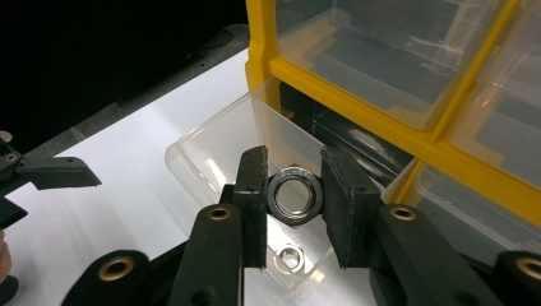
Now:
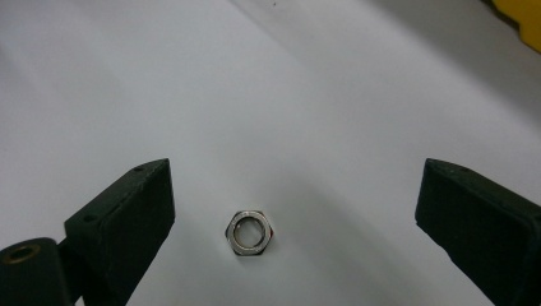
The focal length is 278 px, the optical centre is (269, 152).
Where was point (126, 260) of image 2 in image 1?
on the gripper
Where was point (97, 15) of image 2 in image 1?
out of view
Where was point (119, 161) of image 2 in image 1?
out of view
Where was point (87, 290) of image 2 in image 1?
on the gripper
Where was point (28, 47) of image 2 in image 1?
out of view
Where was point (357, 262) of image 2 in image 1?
out of view
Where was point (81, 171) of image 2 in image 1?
out of view
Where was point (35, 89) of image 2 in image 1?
out of view
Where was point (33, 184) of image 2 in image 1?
out of view
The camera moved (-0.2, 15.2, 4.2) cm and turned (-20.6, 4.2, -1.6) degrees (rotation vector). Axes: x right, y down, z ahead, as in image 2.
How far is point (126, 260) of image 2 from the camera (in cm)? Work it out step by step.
In image 1: it moves with the camera, so can't triangulate
Depth by eye ~ 6.8 cm
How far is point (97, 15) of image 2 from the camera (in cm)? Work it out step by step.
In image 1: out of view, so can't triangulate
Depth by eye ~ 18.8 cm
